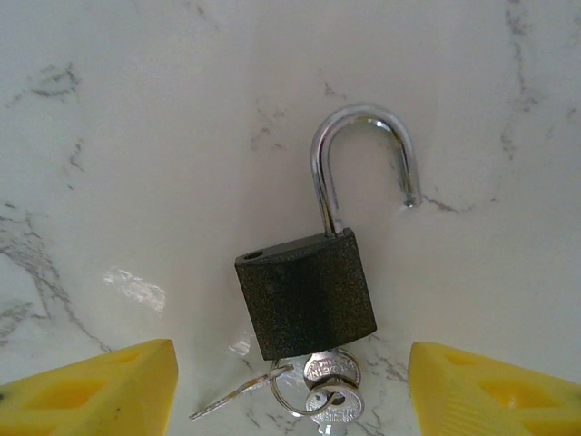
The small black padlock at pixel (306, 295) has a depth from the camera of 8.9 centimeters.
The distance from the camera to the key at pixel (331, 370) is 10.0 centimeters.
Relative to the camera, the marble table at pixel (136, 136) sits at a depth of 9.6 centimeters.
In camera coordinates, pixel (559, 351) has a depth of 10.3 centimeters.
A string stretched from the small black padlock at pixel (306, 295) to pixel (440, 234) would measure 4.1 centimeters.
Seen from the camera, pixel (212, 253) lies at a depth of 10.2 centimeters.
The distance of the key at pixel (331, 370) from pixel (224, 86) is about 8.3 centimeters.
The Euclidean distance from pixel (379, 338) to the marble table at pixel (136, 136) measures 8.9 centimeters.
